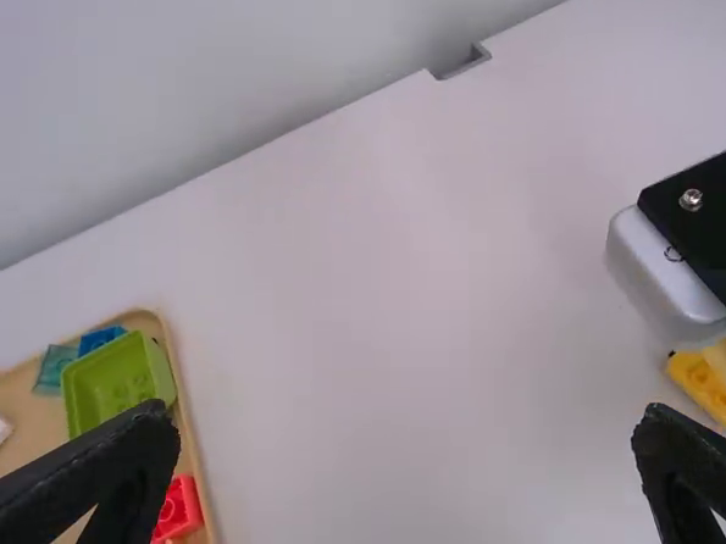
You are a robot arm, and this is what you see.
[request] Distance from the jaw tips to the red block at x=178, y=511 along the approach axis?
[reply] 12.6 cm
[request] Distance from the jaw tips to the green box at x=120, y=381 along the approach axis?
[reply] 20.4 cm
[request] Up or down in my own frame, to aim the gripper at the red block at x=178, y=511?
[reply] down
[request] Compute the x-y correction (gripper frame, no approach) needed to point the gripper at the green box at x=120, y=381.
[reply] left by 20.9 cm; down by 16.6 cm
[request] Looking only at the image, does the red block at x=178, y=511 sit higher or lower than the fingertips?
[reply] lower
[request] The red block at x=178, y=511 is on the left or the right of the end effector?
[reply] left
